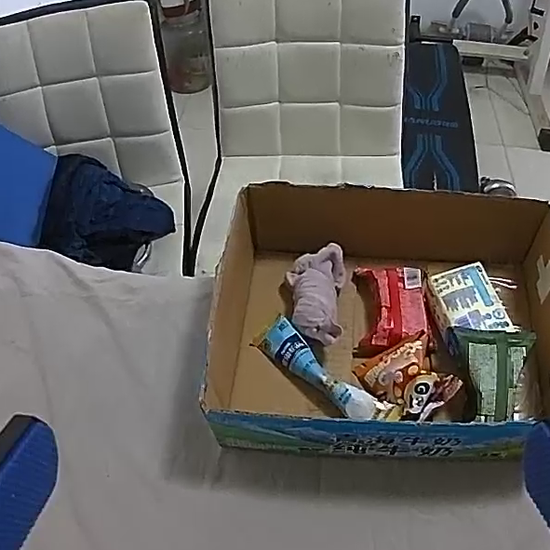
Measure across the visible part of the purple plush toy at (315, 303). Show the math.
Physical size ≈ 9.0 cm
Opposite edges: (315, 253), (315, 341)
Size in the image = 341 - 253 = 88 px
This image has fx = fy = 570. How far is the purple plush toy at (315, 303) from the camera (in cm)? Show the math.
Depth = focal length * physical size / size in the image = 570 * 9.0 / 88 = 58.3 cm
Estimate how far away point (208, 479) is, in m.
0.470
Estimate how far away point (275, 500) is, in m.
0.458
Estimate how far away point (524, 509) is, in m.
0.434
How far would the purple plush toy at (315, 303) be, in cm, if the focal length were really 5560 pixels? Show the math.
Depth = focal length * physical size / size in the image = 5560 * 9.0 / 88 = 568.6 cm
